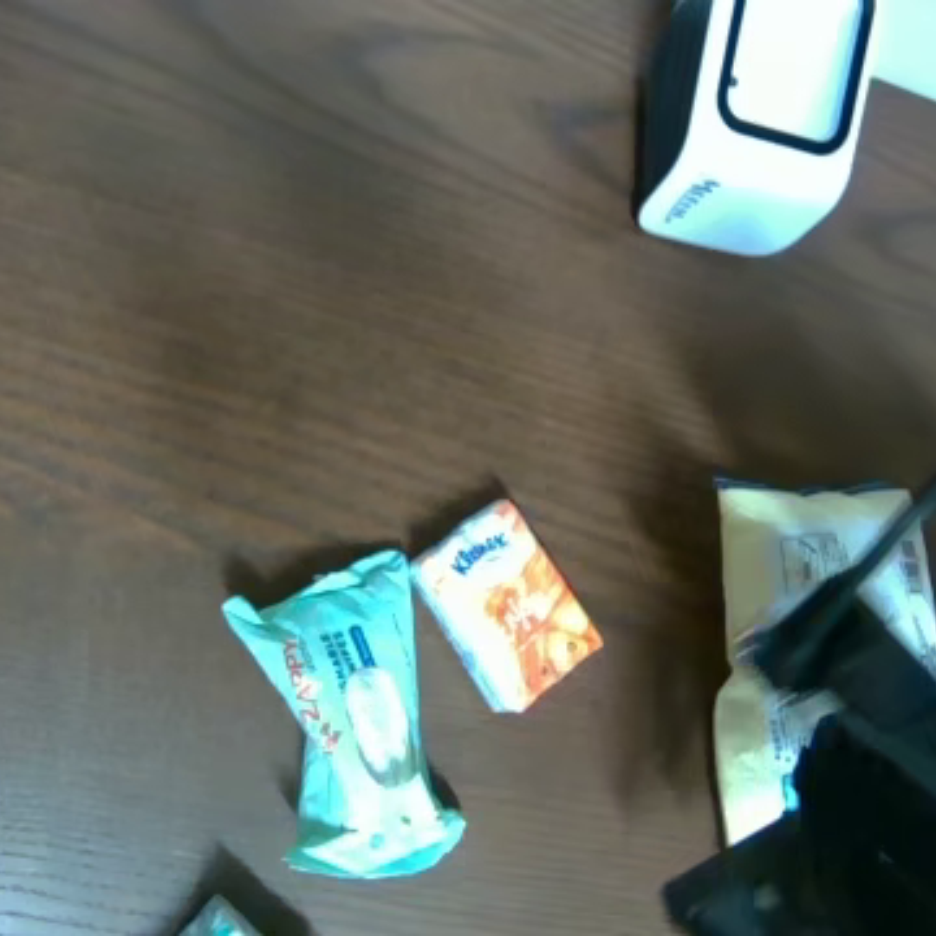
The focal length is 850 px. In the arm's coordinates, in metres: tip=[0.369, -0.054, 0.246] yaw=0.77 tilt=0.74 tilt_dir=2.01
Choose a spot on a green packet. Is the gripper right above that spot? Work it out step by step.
Green packet: pixel (331, 640)
Spot straight below the gripper: (196, 696)
Error right in the picture ≈ 0.046 m
Error up in the picture ≈ 0.021 m
Picture right, in the arm's axes = (cos(yaw), sin(yaw)) = (cos(0.77), sin(0.77)) = (0.718, 0.696)
Picture up, in the arm's axes = (-sin(yaw), cos(yaw)) = (-0.696, 0.718)
Move = error right × picture right + error up × picture up = 0.046 × (0.718, 0.696) + 0.021 × (-0.696, 0.718) = (0.018, 0.047) m
Target = tip + move = (0.369, -0.054) + (0.018, 0.047) = (0.387, -0.007) m
Distance to move = √(0.018² + 0.047²) = 0.050 m
Lined up (within 0.02 m)? 0.050 ≥ 0.02, so no
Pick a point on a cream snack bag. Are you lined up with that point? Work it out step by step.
Cream snack bag: pixel (791, 534)
Spot straight below the gripper: (196, 696)
Error right in the picture ≈ 0.251 m
Error up in the picture ≈ 0.072 m
Picture right, in the arm's axes = (cos(yaw), sin(yaw)) = (cos(0.77), sin(0.77)) = (0.718, 0.696)
Picture up, in the arm's axes = (-sin(yaw), cos(yaw)) = (-0.696, 0.718)
Move = error right × picture right + error up × picture up = 0.251 × (0.718, 0.696) + 0.072 × (-0.696, 0.718) = (0.130, 0.226) m
Target = tip + move = (0.369, -0.054) + (0.130, 0.226) = (0.499, 0.172) m
Distance to move = √(0.130² + 0.226²) = 0.261 m
Lined up (within 0.02 m)? 0.261 ≥ 0.02, so no
